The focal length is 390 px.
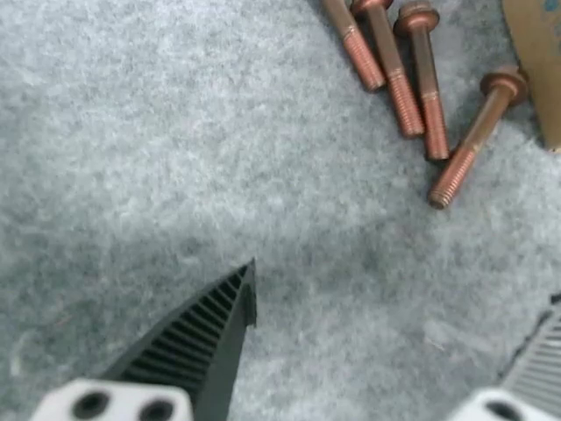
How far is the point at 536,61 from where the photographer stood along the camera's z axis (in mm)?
186

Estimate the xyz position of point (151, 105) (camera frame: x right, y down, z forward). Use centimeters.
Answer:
(-5.4, -4.4, 16.8)

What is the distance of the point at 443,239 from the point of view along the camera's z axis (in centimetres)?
16.4

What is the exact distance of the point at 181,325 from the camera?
0.098m

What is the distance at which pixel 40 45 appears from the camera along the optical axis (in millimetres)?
171

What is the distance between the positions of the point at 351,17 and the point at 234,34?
5.5 cm

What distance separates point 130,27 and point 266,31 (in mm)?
62

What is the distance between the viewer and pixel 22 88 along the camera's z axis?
0.537 feet

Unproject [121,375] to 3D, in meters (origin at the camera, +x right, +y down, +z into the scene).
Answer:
(-0.032, 0.033, 0.079)

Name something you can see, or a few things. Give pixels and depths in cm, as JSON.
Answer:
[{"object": "bolts", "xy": [425, 69], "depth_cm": 17.9}]

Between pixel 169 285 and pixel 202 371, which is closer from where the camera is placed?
pixel 202 371

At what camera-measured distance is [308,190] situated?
164 millimetres

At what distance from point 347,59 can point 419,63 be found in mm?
32

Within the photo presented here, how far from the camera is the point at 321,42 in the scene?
0.617 feet

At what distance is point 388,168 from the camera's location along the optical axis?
17.2cm

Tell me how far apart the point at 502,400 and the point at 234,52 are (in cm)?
16.4

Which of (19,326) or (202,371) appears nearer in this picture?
(202,371)

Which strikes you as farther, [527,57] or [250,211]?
[527,57]
